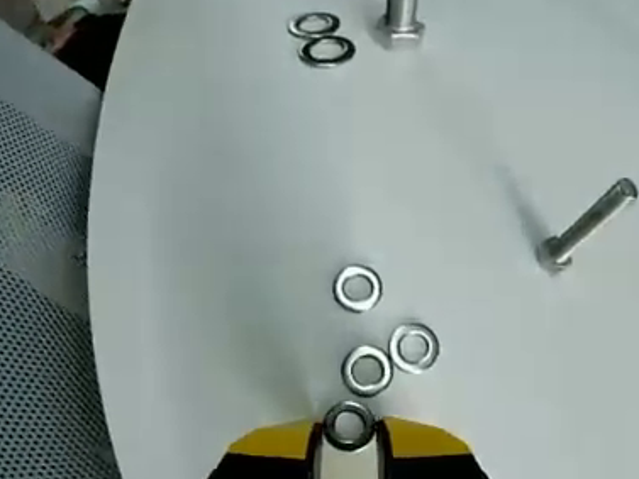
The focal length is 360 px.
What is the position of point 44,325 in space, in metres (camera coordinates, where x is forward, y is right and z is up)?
(0.142, -0.144, -0.042)

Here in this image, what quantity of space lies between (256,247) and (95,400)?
0.125 m

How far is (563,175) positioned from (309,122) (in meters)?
0.136

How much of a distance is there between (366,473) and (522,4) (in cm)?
36.8

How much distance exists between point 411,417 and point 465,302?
50 mm

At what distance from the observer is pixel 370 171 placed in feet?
0.530

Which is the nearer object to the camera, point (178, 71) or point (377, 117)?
point (377, 117)

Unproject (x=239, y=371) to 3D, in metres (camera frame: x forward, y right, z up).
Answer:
(0.129, -0.031, -0.051)

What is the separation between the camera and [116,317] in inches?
5.65

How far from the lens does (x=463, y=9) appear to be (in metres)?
0.225

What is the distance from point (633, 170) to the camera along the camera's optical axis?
0.153 m

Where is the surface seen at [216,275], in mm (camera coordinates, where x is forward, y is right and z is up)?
(147, -44, -15)

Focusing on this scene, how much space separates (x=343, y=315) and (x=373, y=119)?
0.102 m

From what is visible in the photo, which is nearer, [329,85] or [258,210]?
[258,210]

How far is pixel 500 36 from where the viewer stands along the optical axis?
20.8 centimetres

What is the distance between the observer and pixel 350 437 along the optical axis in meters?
0.114

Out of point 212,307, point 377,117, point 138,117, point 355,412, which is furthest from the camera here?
point 138,117

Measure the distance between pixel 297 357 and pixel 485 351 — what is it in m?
0.073

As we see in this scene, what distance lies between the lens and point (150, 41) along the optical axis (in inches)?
9.58

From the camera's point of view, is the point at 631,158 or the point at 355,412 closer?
the point at 355,412

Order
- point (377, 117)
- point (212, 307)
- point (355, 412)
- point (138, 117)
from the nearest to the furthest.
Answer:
point (355, 412)
point (212, 307)
point (377, 117)
point (138, 117)

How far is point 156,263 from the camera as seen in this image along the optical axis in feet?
0.501

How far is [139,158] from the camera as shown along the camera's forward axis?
7.18 inches
